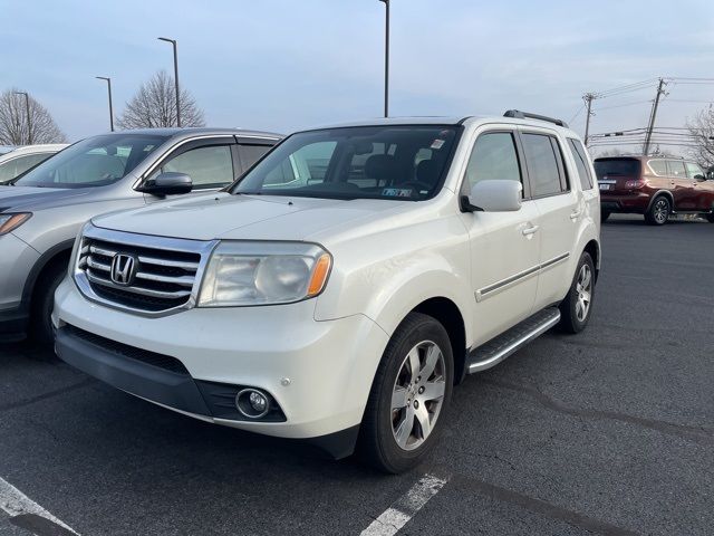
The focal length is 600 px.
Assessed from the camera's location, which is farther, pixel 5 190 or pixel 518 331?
pixel 5 190

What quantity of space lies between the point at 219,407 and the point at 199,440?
981 millimetres

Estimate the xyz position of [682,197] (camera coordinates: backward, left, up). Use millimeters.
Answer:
(-16594, -8987, 1958)

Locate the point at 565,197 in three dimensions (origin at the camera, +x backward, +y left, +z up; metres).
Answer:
(-4.78, -1.66, 0.56)

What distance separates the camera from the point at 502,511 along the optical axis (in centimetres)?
266

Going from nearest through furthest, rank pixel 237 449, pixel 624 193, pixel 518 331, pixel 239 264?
pixel 239 264 < pixel 237 449 < pixel 518 331 < pixel 624 193

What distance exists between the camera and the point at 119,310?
109 inches

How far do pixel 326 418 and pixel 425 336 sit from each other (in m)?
0.73

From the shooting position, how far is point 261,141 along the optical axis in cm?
635

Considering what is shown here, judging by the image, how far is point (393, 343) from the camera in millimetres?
2713

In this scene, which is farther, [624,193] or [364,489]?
[624,193]

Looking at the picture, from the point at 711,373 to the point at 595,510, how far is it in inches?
94.3

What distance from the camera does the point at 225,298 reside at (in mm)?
2484

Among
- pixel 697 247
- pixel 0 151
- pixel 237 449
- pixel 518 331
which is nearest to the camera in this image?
pixel 237 449

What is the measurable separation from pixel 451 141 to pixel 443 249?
33.4 inches

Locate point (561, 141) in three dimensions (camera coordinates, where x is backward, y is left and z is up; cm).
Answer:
(-505, -172, 106)

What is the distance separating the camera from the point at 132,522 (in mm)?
2533

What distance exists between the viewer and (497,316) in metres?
3.70

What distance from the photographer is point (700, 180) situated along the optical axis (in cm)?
1723

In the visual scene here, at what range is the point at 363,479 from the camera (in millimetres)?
2900

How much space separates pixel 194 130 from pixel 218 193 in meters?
1.96

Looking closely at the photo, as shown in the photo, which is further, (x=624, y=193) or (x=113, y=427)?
(x=624, y=193)

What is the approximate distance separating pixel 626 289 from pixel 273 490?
6.06 metres
